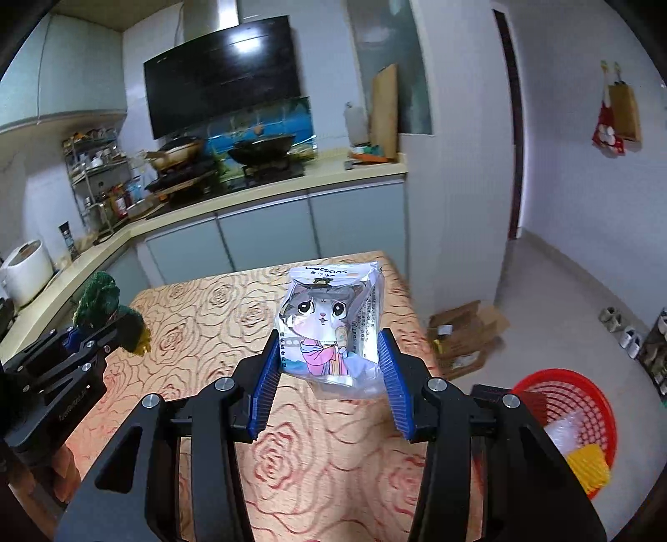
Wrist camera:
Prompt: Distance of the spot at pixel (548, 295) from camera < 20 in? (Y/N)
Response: N

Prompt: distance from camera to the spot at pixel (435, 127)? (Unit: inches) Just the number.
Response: 23.9

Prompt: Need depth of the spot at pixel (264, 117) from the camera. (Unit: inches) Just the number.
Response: 46.9

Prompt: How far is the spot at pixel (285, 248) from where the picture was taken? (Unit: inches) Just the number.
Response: 39.6

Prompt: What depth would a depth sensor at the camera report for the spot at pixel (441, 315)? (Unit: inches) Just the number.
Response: 37.0

